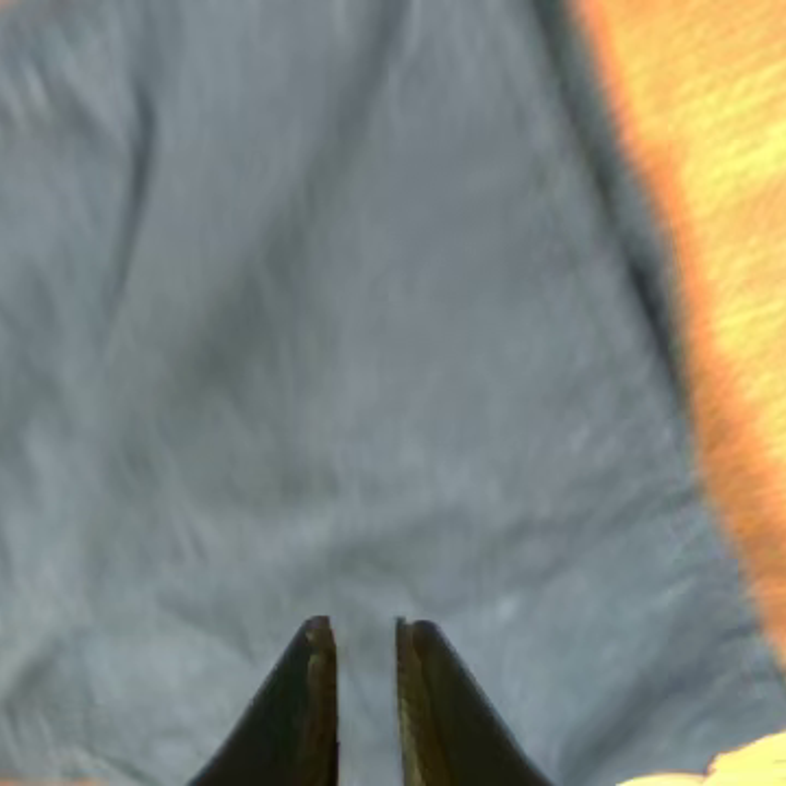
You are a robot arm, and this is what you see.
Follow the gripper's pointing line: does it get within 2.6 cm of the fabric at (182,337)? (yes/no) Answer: no
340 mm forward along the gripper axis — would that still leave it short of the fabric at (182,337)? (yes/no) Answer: no
